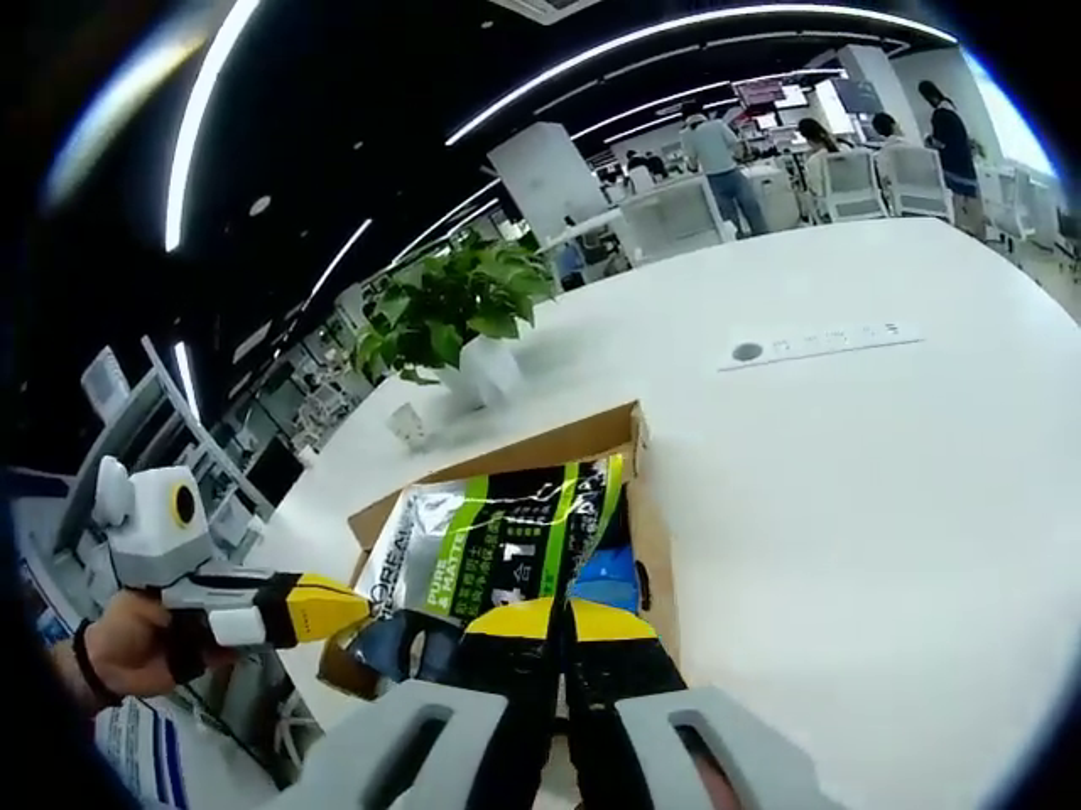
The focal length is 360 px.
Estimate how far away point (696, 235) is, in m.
1.452
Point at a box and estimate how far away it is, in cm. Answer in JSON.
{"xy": [613, 431], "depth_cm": 37.4}
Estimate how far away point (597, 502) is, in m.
0.130
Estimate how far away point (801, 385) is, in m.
0.316
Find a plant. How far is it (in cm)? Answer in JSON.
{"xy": [463, 294], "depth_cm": 55.1}
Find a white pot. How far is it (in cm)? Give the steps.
Location: (490, 372)
Edge pixels: (456, 397), (510, 351)
Span in pixels = sqrt((510 - 456)^2 + (397 - 351)^2) = 71 px
Physical span: about 13.6 cm
Distance = focal length * physical span / span in pixels = 360 * 13.6 / 71 = 69.0 cm
